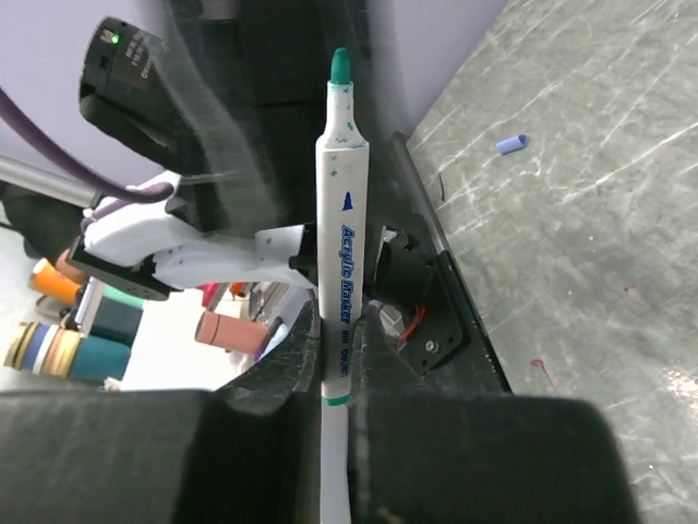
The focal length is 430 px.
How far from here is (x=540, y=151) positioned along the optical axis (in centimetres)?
39.8

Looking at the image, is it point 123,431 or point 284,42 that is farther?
point 284,42

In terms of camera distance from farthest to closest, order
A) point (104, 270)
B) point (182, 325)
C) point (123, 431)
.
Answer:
point (182, 325) > point (104, 270) > point (123, 431)

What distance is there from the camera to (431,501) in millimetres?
29

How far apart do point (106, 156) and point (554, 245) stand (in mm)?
627

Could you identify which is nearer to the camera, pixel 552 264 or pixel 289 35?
pixel 289 35

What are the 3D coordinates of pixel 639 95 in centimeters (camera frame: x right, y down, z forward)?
(21.8, -12.7, 32.7)

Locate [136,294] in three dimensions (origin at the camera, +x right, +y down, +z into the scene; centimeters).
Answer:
(-25.5, 4.0, 49.2)

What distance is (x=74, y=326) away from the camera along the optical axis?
2373mm

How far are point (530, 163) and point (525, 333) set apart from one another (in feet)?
0.540

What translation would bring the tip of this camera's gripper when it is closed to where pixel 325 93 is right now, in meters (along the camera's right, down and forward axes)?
(-0.008, -0.086, 0.024)

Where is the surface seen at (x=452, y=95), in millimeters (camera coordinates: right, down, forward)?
(127, -220, 572)

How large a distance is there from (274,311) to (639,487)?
73.2 centimetres

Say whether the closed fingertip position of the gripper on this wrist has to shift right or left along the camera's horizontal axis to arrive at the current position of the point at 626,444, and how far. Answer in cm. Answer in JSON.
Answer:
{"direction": "right", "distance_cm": 16.8}

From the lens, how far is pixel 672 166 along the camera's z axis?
0.287 meters

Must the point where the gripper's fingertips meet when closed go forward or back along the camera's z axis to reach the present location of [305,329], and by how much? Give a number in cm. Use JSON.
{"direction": "back", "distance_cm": 3.5}

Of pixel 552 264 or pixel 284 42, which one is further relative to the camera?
pixel 552 264

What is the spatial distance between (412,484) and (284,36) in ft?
0.552

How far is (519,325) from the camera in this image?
1.158 ft

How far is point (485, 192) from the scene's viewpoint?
0.446m

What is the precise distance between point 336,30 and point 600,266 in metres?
0.252

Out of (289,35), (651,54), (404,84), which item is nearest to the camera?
(289,35)

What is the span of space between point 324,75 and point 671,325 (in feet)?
0.813

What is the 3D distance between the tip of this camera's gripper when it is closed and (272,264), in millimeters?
282

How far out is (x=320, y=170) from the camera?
0.328ft

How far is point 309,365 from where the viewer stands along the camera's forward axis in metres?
0.090

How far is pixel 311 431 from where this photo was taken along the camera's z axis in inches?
2.71
